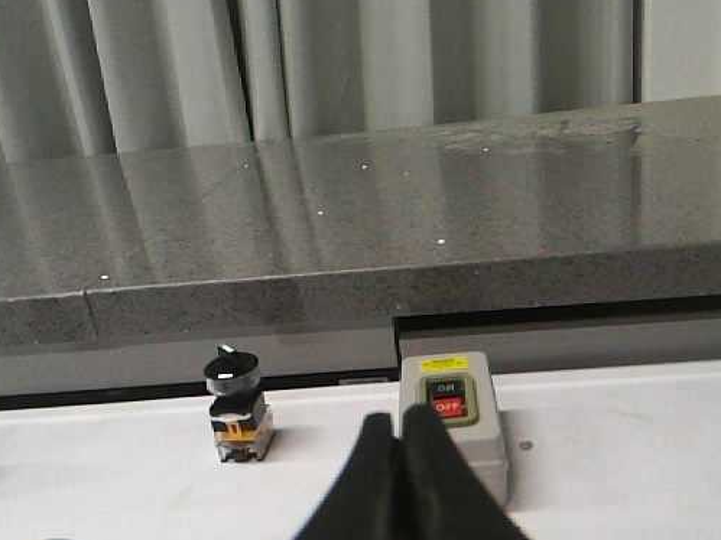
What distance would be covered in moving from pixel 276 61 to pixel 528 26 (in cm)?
37.5

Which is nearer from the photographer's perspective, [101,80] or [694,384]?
[694,384]

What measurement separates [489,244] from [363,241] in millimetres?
105

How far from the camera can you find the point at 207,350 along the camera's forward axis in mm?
558

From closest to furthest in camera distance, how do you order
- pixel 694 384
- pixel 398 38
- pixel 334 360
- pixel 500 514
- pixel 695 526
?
pixel 500 514, pixel 695 526, pixel 694 384, pixel 334 360, pixel 398 38

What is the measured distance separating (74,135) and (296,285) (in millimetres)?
810

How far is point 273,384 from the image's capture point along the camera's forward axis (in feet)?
1.870

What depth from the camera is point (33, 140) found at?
3.886 ft

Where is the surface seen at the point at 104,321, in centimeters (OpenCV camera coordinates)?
(-19.0, 3.8, 54.3)

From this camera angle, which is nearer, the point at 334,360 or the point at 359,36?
the point at 334,360

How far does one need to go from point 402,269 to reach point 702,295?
212mm

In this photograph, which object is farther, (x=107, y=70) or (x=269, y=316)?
(x=107, y=70)

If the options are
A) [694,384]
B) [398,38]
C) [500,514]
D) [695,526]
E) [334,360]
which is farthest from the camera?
[398,38]

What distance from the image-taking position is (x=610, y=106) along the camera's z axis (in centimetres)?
107.2

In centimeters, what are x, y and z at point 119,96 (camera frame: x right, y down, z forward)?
(-36.8, -26.7, 111.5)

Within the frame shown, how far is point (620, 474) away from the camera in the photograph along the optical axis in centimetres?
41.5

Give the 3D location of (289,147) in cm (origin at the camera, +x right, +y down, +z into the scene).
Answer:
(-10.2, -17.6, 103.5)

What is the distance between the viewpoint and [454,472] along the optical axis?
3.53 inches

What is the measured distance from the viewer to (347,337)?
1.798 ft

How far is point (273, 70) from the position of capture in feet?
3.515

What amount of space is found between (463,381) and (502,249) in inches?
5.00

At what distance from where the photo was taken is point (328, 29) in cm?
108.0

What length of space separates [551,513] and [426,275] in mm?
184
